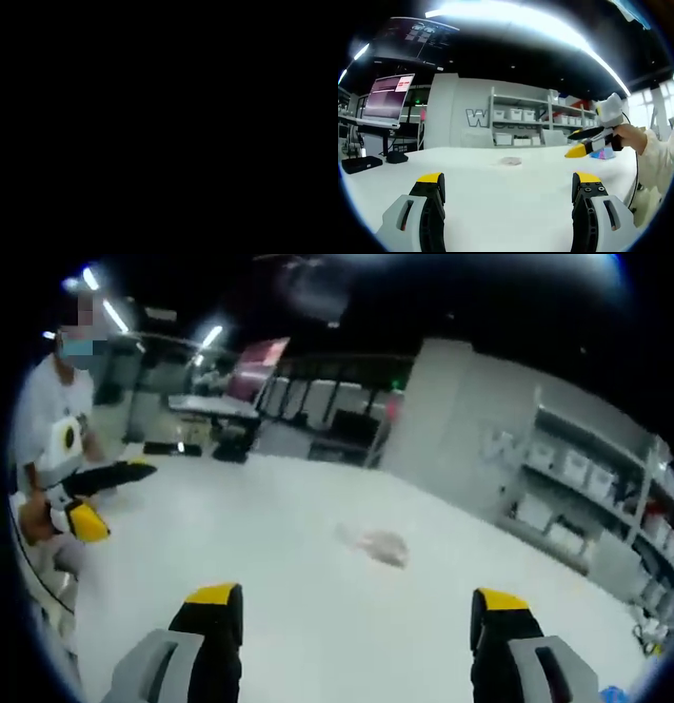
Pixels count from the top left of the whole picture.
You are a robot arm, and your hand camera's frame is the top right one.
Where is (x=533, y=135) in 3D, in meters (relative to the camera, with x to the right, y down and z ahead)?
(0.778, 0.281, 3.412)

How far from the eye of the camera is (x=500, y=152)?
882mm

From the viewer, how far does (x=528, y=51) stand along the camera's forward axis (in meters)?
2.298

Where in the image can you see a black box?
(361, 163)

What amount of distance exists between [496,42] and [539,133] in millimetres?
2870

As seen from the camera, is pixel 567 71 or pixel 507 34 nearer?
pixel 507 34

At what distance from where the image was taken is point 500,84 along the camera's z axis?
3321 millimetres

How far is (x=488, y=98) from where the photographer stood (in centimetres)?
312.7

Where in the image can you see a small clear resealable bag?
(510, 161)

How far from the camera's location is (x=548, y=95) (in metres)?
3.130

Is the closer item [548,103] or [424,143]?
[424,143]

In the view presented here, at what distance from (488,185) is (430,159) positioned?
343mm

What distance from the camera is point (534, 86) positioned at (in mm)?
3784

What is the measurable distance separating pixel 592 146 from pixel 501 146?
7.917 ft

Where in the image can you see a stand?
(385, 143)

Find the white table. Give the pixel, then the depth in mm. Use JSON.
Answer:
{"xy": [495, 210], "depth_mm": 127}

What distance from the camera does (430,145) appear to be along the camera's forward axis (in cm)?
221.8

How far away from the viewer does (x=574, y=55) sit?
216.6 cm

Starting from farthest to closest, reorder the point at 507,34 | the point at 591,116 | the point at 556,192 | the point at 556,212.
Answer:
the point at 591,116, the point at 507,34, the point at 556,192, the point at 556,212

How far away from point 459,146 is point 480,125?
31.71 inches

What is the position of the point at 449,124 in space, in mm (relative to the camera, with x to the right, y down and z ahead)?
(-1441, -50, 2474)
